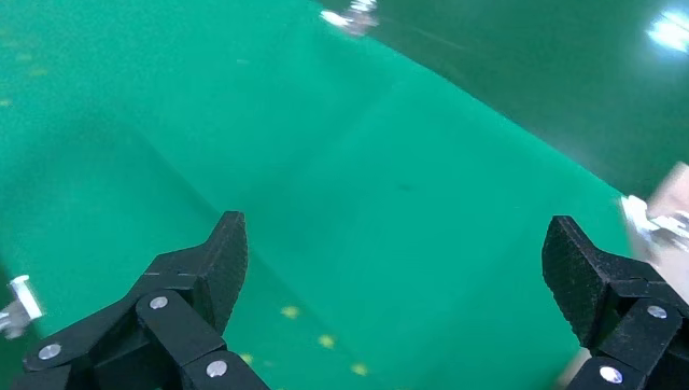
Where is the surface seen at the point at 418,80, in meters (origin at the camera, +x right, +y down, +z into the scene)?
(0.101, -0.156, 0.637)

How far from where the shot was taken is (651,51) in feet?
1.824

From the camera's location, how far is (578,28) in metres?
0.603

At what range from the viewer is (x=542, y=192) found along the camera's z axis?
53.5cm

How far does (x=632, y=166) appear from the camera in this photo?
515 mm

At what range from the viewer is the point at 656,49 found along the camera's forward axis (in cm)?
55.5

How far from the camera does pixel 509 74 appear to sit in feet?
2.004

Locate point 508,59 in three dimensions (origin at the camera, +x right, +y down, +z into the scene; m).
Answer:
(0.221, -0.181, 0.621)

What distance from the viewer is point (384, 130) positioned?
0.608m

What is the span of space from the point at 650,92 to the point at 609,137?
77 millimetres

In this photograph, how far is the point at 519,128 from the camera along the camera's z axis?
0.571 metres

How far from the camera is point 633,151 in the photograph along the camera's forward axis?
52.2 centimetres

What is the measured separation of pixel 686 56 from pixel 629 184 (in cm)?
18.4

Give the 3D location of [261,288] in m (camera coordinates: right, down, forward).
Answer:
(-0.098, 0.110, 0.558)
